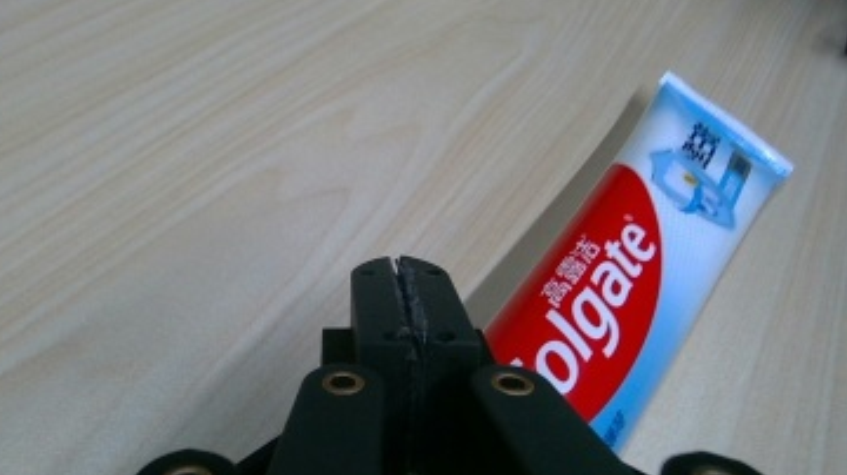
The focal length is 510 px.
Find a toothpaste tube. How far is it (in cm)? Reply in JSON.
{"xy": [591, 325], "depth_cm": 12.1}
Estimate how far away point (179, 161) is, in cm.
16.1
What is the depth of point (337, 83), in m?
0.189
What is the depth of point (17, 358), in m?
0.124
